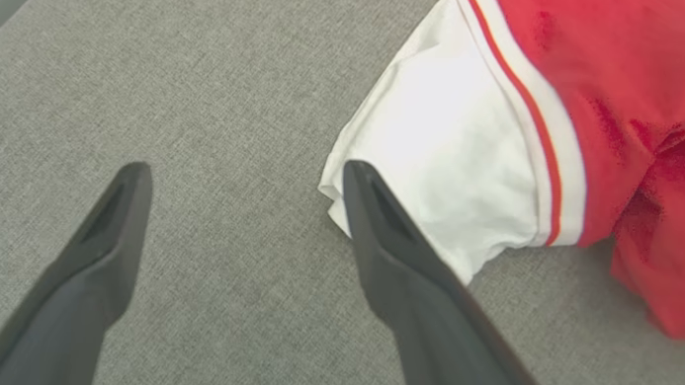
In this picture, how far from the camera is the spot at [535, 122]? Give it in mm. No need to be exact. 207 mm.
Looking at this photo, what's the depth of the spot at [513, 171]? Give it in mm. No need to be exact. 203 mm.
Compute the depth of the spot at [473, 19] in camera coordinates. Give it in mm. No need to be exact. 246 mm.
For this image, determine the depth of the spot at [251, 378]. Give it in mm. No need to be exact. 211 mm.
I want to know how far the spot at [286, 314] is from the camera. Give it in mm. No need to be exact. 217 mm.
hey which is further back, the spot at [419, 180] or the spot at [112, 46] The spot at [112, 46].
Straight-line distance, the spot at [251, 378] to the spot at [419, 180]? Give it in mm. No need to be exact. 110 mm.
